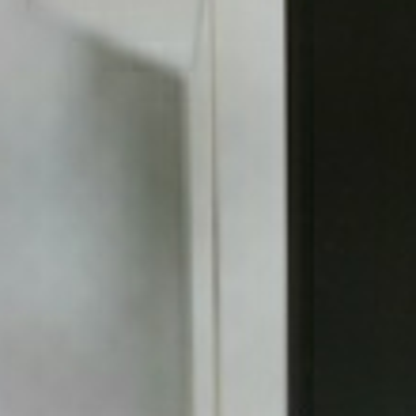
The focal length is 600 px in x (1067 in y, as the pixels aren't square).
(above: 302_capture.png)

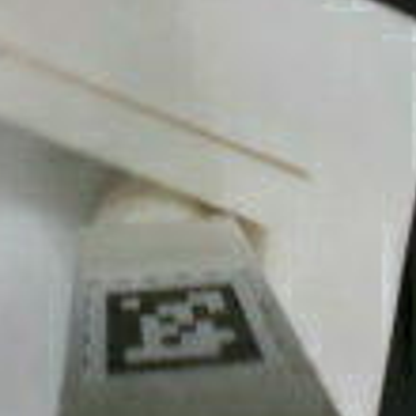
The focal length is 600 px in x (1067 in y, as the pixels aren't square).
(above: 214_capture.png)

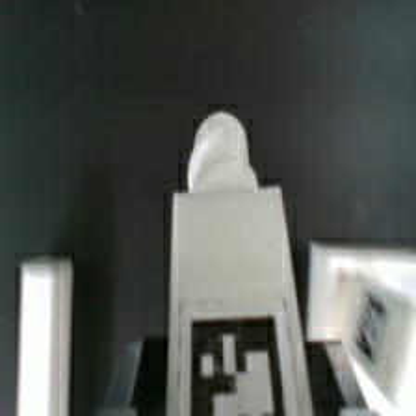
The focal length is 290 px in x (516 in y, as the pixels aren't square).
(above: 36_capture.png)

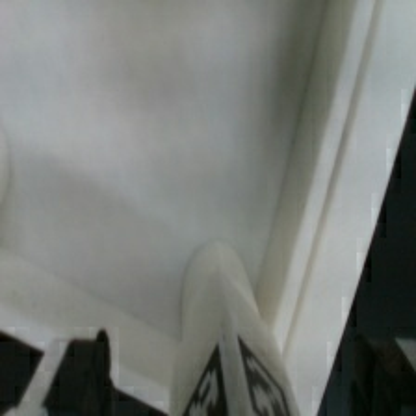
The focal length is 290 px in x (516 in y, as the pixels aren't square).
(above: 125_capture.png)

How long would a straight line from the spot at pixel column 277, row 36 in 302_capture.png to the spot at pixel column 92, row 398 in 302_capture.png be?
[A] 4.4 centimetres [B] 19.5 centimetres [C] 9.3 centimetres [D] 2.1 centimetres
C
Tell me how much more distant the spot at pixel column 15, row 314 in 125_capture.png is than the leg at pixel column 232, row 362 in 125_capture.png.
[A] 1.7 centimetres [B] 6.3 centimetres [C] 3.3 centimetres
C
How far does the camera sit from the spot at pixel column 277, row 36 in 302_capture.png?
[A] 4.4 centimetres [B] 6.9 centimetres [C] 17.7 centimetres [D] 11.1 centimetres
C
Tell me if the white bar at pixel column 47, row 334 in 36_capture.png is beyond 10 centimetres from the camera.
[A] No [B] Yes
B
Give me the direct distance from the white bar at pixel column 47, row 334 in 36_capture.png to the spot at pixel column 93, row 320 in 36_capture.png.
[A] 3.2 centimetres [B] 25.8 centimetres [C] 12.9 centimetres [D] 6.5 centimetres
A
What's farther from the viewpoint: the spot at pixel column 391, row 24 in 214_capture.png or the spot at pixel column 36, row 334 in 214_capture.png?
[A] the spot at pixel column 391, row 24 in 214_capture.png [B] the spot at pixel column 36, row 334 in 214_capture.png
B
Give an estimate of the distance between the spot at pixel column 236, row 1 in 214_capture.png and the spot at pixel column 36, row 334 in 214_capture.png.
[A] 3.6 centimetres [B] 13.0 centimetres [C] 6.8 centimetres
C
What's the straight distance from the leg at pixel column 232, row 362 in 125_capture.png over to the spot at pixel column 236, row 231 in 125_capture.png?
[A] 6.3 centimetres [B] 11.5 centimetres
A
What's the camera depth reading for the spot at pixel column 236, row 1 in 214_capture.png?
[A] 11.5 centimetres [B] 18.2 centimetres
A
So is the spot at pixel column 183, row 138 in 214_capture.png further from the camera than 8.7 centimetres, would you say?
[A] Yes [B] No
A
